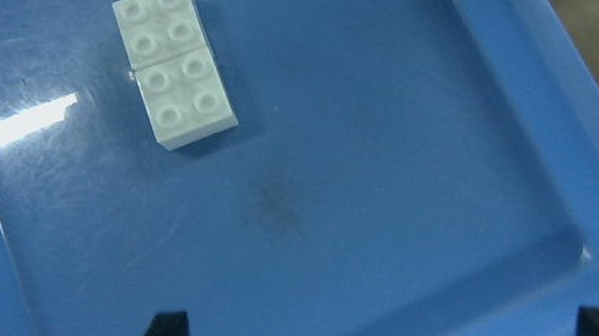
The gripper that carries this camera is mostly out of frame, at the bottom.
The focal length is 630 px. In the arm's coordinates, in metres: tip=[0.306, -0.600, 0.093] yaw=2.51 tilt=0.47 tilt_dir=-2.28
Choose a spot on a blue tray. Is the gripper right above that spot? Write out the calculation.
Blue tray: at (381, 252)
Where the gripper would land: (356, 327)
Gap right in the picture ≈ 0.011 m
Gap up in the picture ≈ 0.029 m
Picture right, in the arm's axes = (cos(yaw), sin(yaw)) = (cos(2.51), sin(2.51)) = (-0.807, 0.590)
Picture up, in the arm's axes = (-sin(yaw), cos(yaw)) = (-0.590, -0.807)
Move = gap right × picture right + gap up × picture up = 0.011 × (-0.807, 0.590) + 0.029 × (-0.590, -0.807) = (-0.026, -0.017) m
Target = tip + move = (0.306, -0.600) + (-0.026, -0.017) = (0.280, -0.617) m
Length of the move = √((-0.026)² + (-0.017)²) = 0.031 m
Lined up (within 0.02 m)? 0.031 ≥ 0.02, so no
